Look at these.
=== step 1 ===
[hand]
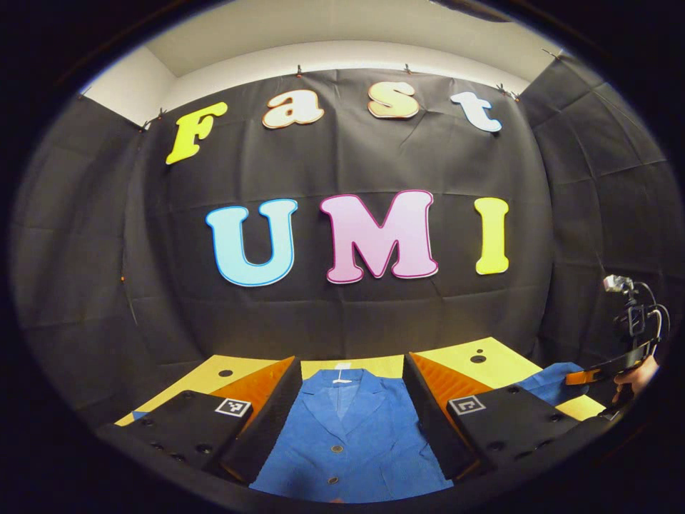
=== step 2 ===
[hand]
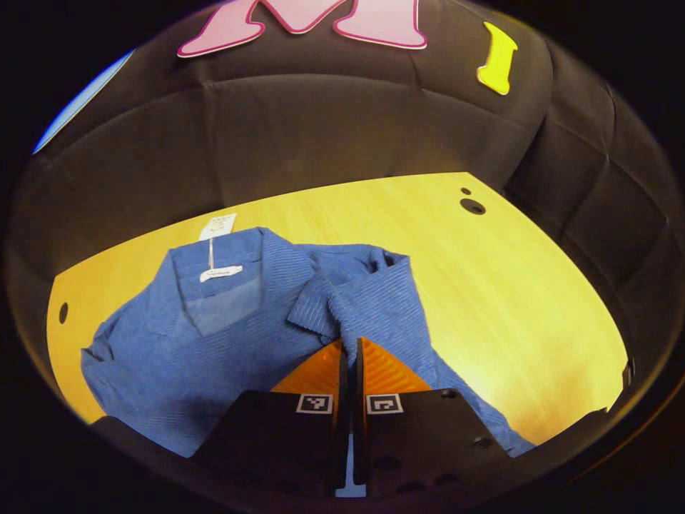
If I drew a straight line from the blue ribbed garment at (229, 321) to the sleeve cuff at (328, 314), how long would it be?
0.113 meters

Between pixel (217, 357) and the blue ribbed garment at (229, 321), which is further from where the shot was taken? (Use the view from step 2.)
The blue ribbed garment at (229, 321)

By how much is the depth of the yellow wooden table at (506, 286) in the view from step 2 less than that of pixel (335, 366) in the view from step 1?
0.444 meters

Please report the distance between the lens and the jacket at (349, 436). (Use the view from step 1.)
0.333 meters

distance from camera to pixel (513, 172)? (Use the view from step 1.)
0.629 meters

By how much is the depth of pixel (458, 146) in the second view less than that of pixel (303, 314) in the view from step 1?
0.366 meters

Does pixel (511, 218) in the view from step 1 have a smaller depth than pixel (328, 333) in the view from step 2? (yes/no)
No

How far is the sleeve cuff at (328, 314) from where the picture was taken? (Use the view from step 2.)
0.182 meters

